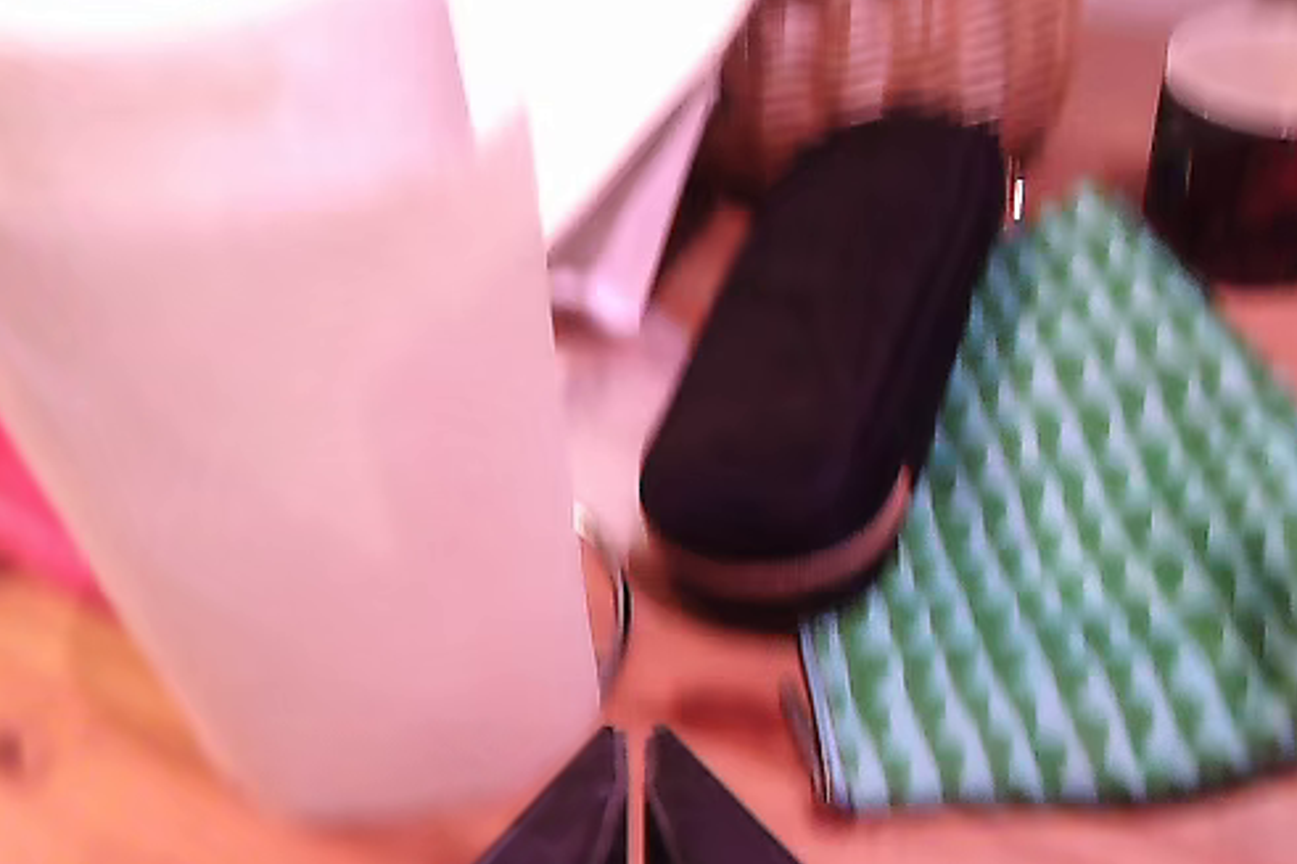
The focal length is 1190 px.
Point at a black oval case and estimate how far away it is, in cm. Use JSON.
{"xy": [822, 376], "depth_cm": 36.0}
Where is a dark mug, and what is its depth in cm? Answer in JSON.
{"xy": [1282, 138], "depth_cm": 41.4}
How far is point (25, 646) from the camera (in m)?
0.39
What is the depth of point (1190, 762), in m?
0.30
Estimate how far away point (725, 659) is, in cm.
36.2
